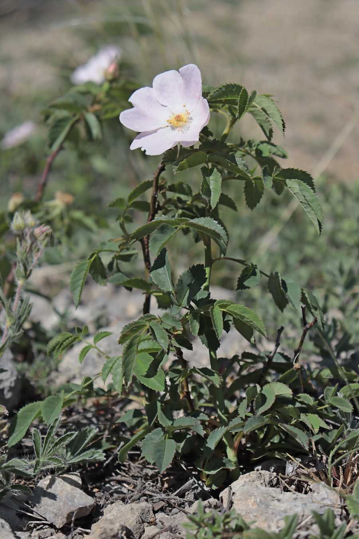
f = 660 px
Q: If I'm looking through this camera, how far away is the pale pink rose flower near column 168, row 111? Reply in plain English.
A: In this image, the depth of the pale pink rose flower near column 168, row 111 is roughly 13.7 inches.
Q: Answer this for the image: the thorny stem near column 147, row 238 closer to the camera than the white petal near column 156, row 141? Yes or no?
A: No.
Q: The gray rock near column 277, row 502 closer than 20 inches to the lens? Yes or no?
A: Yes.
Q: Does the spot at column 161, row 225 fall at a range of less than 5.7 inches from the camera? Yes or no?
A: No.
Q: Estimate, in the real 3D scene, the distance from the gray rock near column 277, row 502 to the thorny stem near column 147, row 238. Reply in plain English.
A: The real-world distance between the gray rock near column 277, row 502 and the thorny stem near column 147, row 238 is approximately 6.4 inches.
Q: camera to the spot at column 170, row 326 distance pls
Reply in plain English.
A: Relative to the camera, the spot at column 170, row 326 sits at a depth of 13.2 inches.
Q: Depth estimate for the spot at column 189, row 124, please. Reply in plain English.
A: The depth at the spot at column 189, row 124 is 13.0 inches.
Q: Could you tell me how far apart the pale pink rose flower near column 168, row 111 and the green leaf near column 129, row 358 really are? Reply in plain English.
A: The green leaf near column 129, row 358 lies at a distance from the pale pink rose flower near column 168, row 111 of about 5.2 inches.
